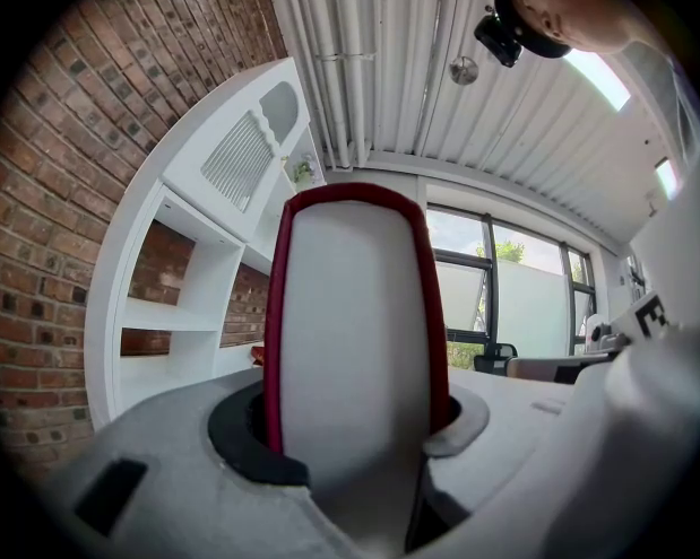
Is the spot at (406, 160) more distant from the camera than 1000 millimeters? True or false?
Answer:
true
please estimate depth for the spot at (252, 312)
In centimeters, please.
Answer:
98.7
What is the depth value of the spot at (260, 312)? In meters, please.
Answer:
1.069
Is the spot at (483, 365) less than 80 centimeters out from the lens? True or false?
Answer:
false
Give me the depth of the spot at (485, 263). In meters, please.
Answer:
1.685
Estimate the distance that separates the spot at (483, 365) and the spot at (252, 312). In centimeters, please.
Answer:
204.7
